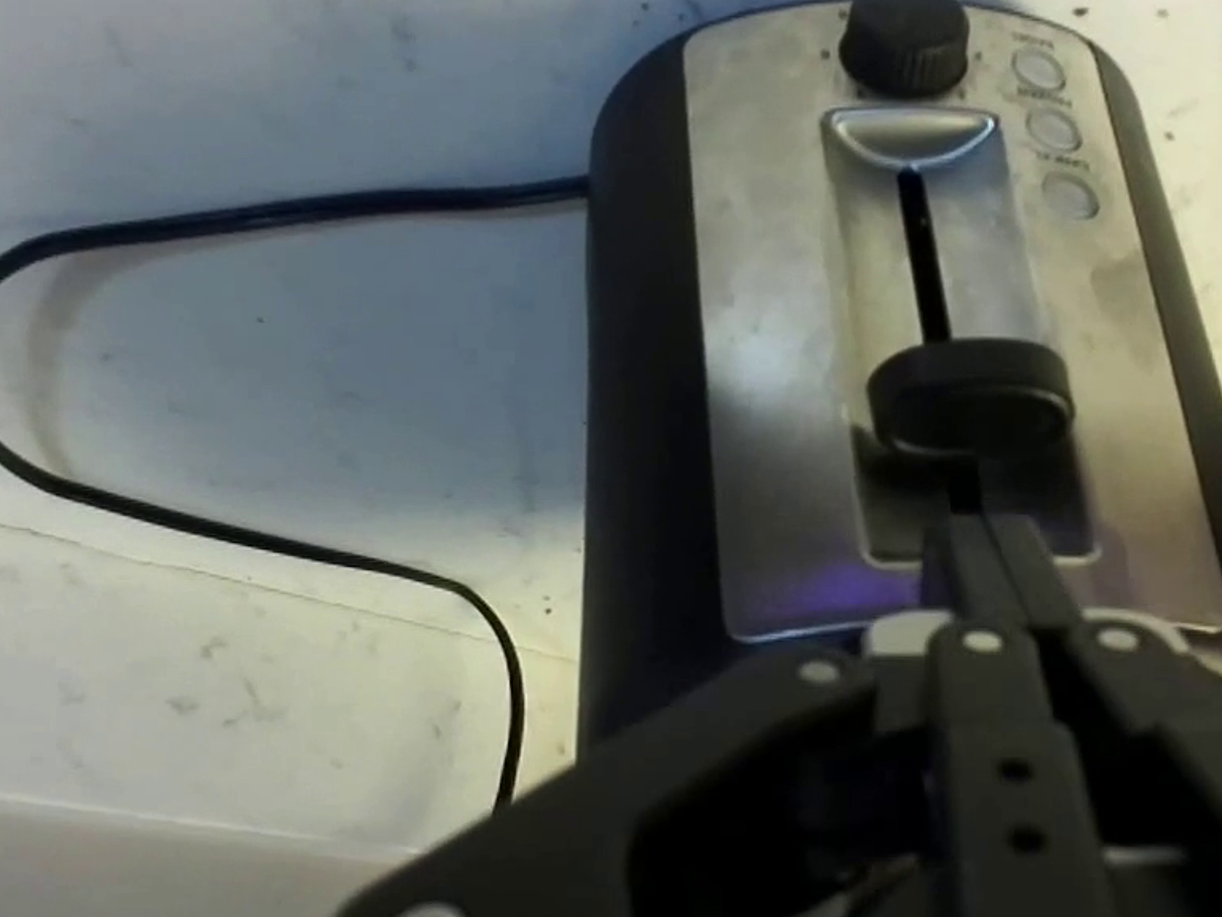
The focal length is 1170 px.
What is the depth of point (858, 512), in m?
0.210
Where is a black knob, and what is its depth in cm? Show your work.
Location: (909, 23)
Edges: (844, 33), (966, 44)
Span in pixels = sqrt((966 - 844)^2 + (44 - 33)^2) = 122 px
Actual span ≈ 2.7 cm
Distance = focal length * actual span / span in pixels = 1170 * 2.7 / 122 = 25.9 cm
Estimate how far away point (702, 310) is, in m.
0.242
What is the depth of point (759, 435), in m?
0.223
